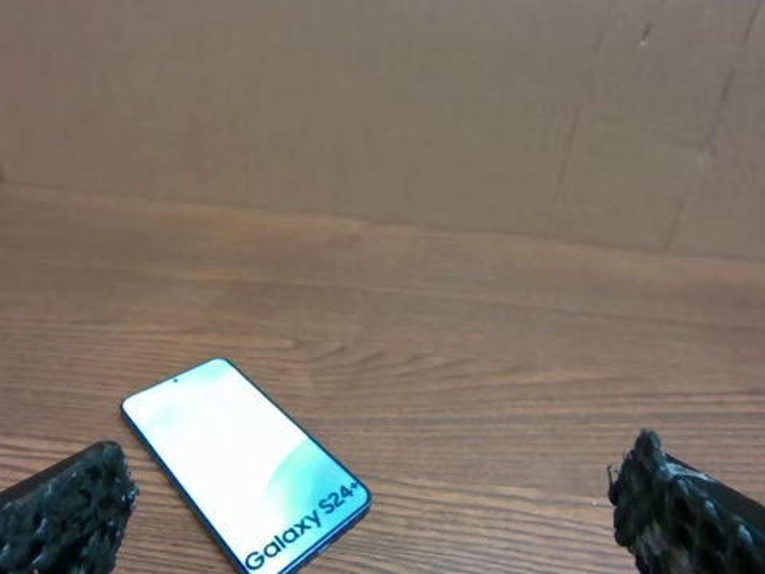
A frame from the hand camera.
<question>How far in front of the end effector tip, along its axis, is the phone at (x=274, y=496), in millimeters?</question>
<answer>124 millimeters</answer>
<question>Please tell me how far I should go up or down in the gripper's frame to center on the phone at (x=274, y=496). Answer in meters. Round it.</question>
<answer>Down: 0.14 meters</answer>
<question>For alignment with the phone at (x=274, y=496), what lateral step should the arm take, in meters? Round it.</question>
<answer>Left: 0.06 meters</answer>
